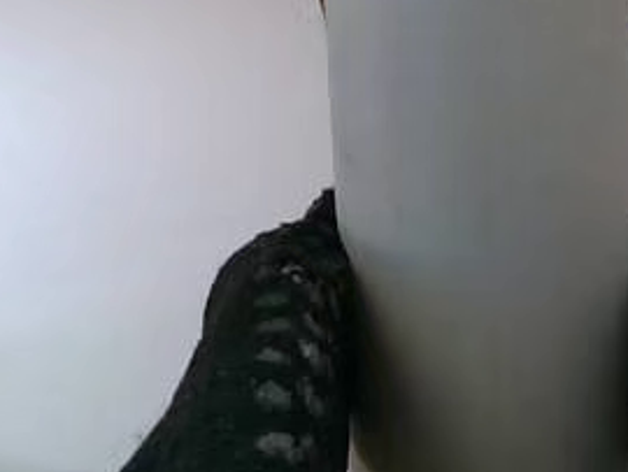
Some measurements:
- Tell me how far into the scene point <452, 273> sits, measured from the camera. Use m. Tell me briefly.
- That's 0.081 metres.
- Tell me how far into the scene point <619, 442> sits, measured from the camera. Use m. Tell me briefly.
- That's 0.087 metres.
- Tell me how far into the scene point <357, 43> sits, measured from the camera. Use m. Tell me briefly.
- That's 0.081 metres.
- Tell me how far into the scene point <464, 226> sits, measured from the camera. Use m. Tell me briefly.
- That's 0.080 metres.
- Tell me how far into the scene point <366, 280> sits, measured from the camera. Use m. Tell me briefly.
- That's 0.087 metres.
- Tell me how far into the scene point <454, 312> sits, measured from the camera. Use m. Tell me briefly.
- That's 0.082 metres.
